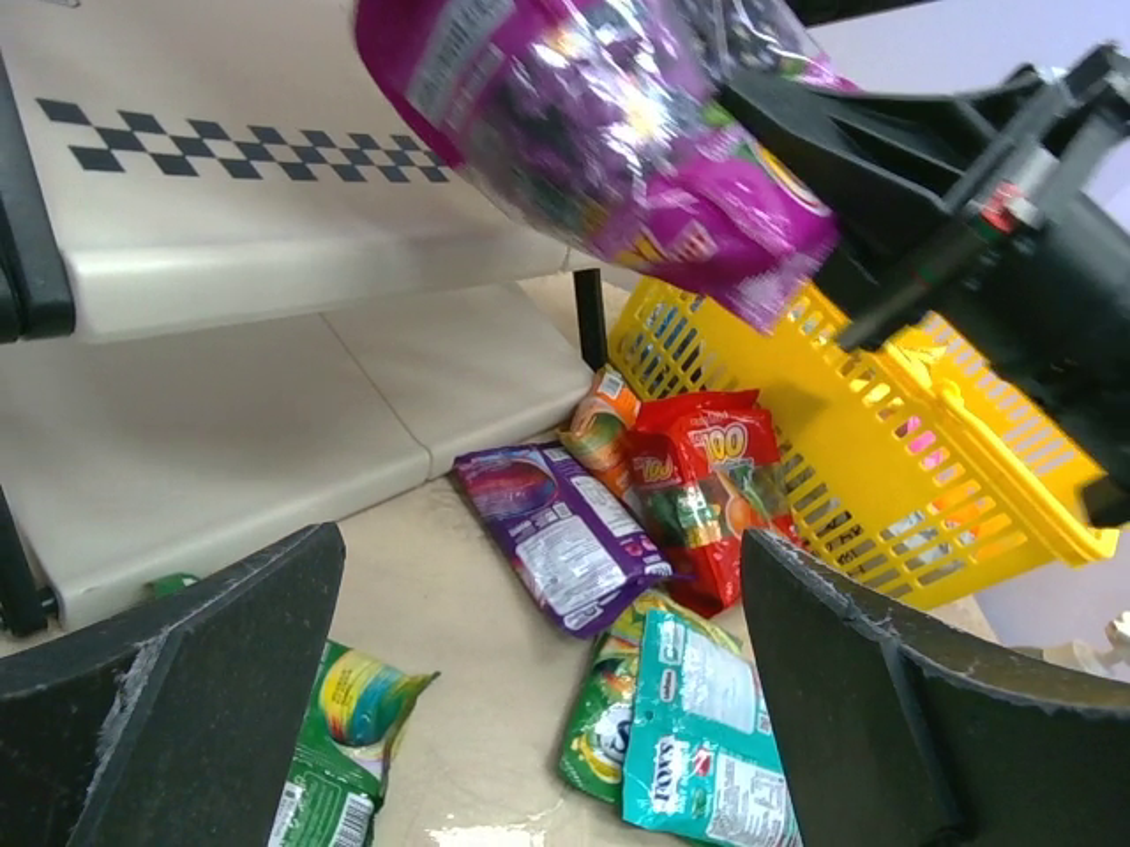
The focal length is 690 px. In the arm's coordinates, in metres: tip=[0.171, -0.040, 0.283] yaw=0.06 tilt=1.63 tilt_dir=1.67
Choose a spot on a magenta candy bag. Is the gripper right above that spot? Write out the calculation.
Magenta candy bag: pixel (571, 106)
Going straight down, the gripper lands at: (270, 841)
Gap right in the picture ~ -0.020 m, after correcting for the viewing angle (in raw pixels, the point is right of the landing spot)
Gap up in the picture ~ 0.113 m
Picture right, in the arm's axes = (cos(yaw), sin(yaw)) = (cos(0.06), sin(0.06)) = (0.998, 0.060)
Picture up, in the arm's axes = (-sin(yaw), cos(yaw)) = (-0.060, 0.998)
Move = gap right * picture right + gap up * picture up = -0.020 * (0.998, 0.060) + 0.113 * (-0.060, 0.998) = (-0.027, 0.112) m
Target = tip + move = (0.171, -0.040) + (-0.027, 0.112) = (0.144, 0.072) m
Distance to move = sqrt((-0.027)**2 + 0.112**2) = 0.115 m
Lined up (within 0.02 m)? 0.115 >= 0.02, so no
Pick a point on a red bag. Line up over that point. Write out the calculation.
Red bag: pixel (703, 450)
Going straight down, the gripper lands at: (270, 841)
Gap right in the picture ~ 0.242 m
Gap up in the picture ~ 0.305 m
Picture right, in the arm's axes = (cos(yaw), sin(yaw)) = (cos(0.06), sin(0.06)) = (0.998, 0.060)
Picture up, in the arm's axes = (-sin(yaw), cos(yaw)) = (-0.060, 0.998)
Move = gap right * picture right + gap up * picture up = 0.242 * (0.998, 0.060) + 0.305 * (-0.060, 0.998) = (0.223, 0.319) m
Target = tip + move = (0.171, -0.040) + (0.223, 0.319) = (0.394, 0.279) m
Distance to move = sqrt(0.223**2 + 0.319**2) = 0.389 m
Lined up already (within 0.02 m)? 0.389 >= 0.02, so no
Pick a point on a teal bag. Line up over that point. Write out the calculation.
Teal bag: pixel (703, 775)
Going straight down, the gripper lands at: (270, 841)
Gap right in the picture ~ 0.243 m
Gap up in the picture ~ 0.068 m
Picture right, in the arm's axes = (cos(yaw), sin(yaw)) = (cos(0.06), sin(0.06)) = (0.998, 0.060)
Picture up, in the arm's axes = (-sin(yaw), cos(yaw)) = (-0.060, 0.998)
Move = gap right * picture right + gap up * picture up = 0.243 * (0.998, 0.060) + 0.068 * (-0.060, 0.998) = (0.238, 0.082) m
Target = tip + move = (0.171, -0.040) + (0.238, 0.082) = (0.409, 0.042) m
Distance to move = sqrt(0.238**2 + 0.082**2) = 0.252 m
Lined up already (within 0.02 m)? 0.252 >= 0.02, so no
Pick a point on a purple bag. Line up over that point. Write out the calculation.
Purple bag: pixel (583, 556)
Going straight down, the gripper lands at: (270, 841)
Gap right in the picture ~ 0.155 m
Gap up in the picture ~ 0.201 m
Picture right, in the arm's axes = (cos(yaw), sin(yaw)) = (cos(0.06), sin(0.06)) = (0.998, 0.060)
Picture up, in the arm's axes = (-sin(yaw), cos(yaw)) = (-0.060, 0.998)
Move = gap right * picture right + gap up * picture up = 0.155 * (0.998, 0.060) + 0.201 * (-0.060, 0.998) = (0.143, 0.210) m
Target = tip + move = (0.171, -0.040) + (0.143, 0.210) = (0.314, 0.170) m
Distance to move = sqrt(0.143**2 + 0.210**2) = 0.254 m
Lined up already (within 0.02 m)? 0.254 >= 0.02, so no
